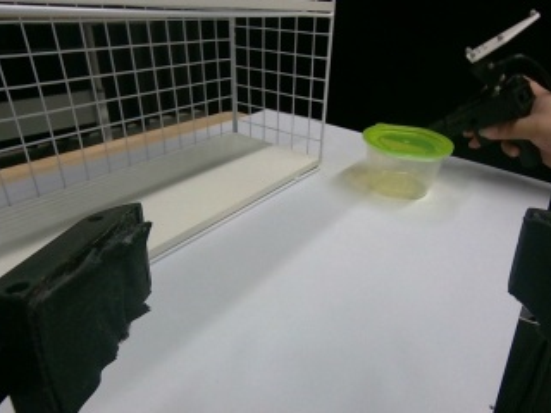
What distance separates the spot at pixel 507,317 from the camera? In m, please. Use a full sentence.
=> The spot at pixel 507,317 appears at a camera distance of 0.272 m.
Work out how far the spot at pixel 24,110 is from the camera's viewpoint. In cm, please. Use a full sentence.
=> Looking through the camera, the spot at pixel 24,110 is about 42.4 cm away.
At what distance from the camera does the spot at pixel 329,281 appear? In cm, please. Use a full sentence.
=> From where the picture was taken, the spot at pixel 329,281 is about 30.5 cm away.
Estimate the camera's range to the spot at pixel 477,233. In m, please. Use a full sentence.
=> The spot at pixel 477,233 is at a depth of 0.374 m.
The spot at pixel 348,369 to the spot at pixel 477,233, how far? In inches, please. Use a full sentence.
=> distance from the spot at pixel 348,369 to the spot at pixel 477,233 is roughly 9.0 in
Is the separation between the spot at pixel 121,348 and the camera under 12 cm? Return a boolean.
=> False
